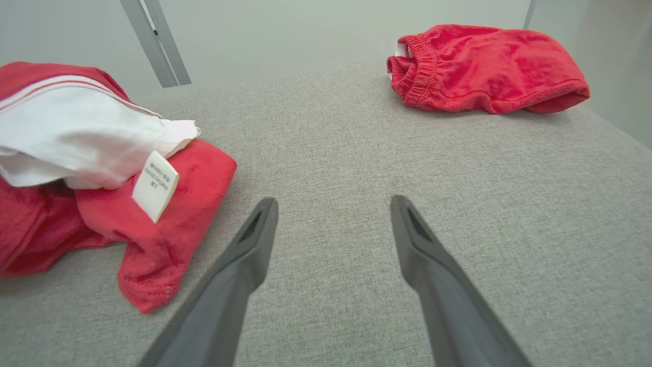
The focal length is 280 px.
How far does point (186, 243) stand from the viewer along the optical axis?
162 mm

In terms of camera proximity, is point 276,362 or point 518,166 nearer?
point 276,362

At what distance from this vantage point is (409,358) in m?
0.141

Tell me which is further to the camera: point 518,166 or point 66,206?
point 518,166

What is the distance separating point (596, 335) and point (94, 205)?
0.292m

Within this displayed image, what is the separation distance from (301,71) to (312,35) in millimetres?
388

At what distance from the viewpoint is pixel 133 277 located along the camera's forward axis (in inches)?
6.08

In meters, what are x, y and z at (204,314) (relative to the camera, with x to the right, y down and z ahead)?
(-0.028, 0.030, 0.064)

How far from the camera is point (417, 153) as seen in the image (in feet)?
0.788

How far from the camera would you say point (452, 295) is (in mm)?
68

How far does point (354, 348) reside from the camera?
0.475 feet

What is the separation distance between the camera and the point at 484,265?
0.169 meters

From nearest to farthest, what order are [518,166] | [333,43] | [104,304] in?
[104,304] → [518,166] → [333,43]

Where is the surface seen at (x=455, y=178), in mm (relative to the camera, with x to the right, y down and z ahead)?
(99, -3, 216)

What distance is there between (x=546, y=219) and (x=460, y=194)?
56 millimetres

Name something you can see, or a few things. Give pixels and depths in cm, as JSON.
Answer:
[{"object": "garment", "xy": [72, 133], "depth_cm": 15.9}]

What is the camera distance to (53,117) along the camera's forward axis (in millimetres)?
164

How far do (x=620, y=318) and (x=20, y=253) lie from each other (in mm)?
337
